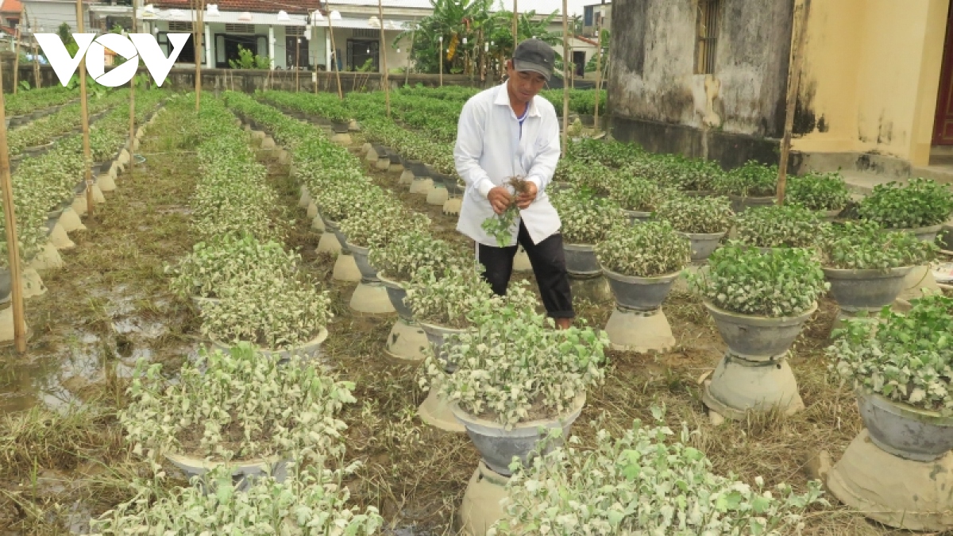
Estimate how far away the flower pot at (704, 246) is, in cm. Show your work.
Edges: (683, 233), (725, 233)
Actual size ≈ 34.1 cm
Size in pixels = 725 - 683 = 42 px
Focal length ≈ 770 px
Distance from the camera = focal length · actual size / size in pixels = 770 · 34.1 / 42 = 625.2 cm
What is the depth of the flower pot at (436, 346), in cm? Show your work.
Edges: (447, 327), (447, 372)
Actual size ≈ 24.6 cm
Size in pixels = 372 - 327 = 45 px
Distance from the camera = focal length · actual size / size in pixels = 770 · 24.6 / 45 = 420.9 cm
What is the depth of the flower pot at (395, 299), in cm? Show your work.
Edges: (381, 273), (407, 321)
Actual size ≈ 36.7 cm
Size in pixels = √((407 - 381)² + (321 - 273)²) = 55 px
Distance from the camera = focal length · actual size / size in pixels = 770 · 36.7 / 55 = 513.8 cm
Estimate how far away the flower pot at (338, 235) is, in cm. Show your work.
Edges: (325, 217), (347, 254)
Actual size ≈ 38.2 cm
Size in pixels = √((347 - 325)² + (254 - 217)²) = 43 px
Distance from the camera = focal length · actual size / size in pixels = 770 · 38.2 / 43 = 684.0 cm
